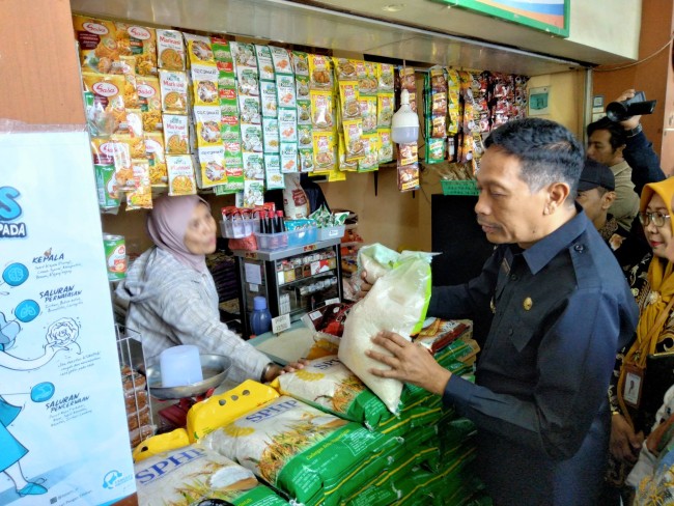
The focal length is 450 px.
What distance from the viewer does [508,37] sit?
2287 millimetres

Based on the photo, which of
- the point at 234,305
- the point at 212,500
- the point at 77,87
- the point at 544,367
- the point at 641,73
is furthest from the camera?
the point at 641,73

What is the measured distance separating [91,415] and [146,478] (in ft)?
1.56

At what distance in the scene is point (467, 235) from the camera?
3.08 m

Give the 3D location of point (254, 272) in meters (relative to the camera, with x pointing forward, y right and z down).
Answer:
(2.33, -0.43, 0.10)

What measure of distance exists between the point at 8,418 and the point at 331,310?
1.37 m

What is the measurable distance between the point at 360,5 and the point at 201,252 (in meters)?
1.26

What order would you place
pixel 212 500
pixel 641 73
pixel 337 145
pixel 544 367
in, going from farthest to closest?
pixel 641 73 → pixel 337 145 → pixel 544 367 → pixel 212 500

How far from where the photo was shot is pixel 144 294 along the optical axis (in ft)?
6.36

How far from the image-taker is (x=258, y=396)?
1432 millimetres

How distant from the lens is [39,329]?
1.98 feet

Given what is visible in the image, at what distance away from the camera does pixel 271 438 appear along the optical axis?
1183mm

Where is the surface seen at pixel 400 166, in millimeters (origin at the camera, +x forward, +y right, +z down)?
(2539, 359, -488)

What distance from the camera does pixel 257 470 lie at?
1.13 metres

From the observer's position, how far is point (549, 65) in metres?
3.17

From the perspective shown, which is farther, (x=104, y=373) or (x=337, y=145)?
(x=337, y=145)

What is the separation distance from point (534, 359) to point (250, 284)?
152 centimetres

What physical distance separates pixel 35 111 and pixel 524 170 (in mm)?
1094

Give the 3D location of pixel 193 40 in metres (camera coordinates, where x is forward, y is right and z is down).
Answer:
(1.63, -0.52, -0.77)

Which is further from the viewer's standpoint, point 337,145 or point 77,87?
point 337,145

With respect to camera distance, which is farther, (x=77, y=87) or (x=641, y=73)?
(x=641, y=73)

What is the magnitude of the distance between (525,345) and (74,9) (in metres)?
1.66

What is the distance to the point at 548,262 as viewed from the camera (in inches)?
50.2
